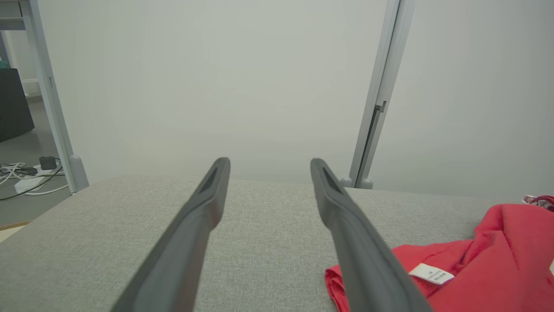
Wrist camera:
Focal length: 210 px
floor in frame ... yes
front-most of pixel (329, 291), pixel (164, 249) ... pixel (164, 249)
